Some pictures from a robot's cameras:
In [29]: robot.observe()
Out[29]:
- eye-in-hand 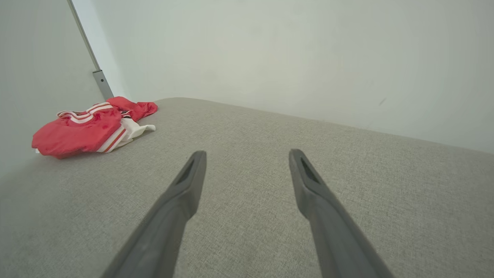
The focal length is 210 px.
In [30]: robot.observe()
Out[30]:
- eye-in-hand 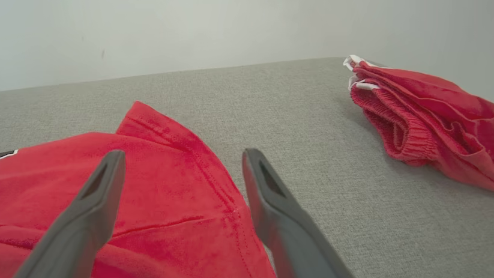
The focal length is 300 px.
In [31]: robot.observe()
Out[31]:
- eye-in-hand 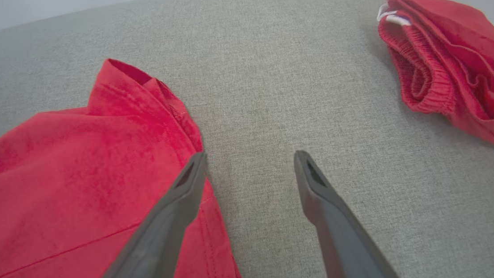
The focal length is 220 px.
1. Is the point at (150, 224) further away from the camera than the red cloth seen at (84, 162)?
No.
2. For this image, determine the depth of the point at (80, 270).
The depth at the point at (80, 270) is 0.143 metres.
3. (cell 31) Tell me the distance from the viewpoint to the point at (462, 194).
Relative to the camera, the point at (462, 194) sits at a depth of 0.149 metres.
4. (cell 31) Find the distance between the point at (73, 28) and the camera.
The point at (73, 28) has a depth from the camera of 0.309 metres.
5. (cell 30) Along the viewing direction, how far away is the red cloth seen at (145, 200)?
The z-distance from the camera to the red cloth seen at (145, 200) is 0.211 metres.
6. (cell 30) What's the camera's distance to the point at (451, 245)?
Measured from the camera, the point at (451, 245) is 0.217 metres away.
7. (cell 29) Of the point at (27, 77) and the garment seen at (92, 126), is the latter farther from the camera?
No.
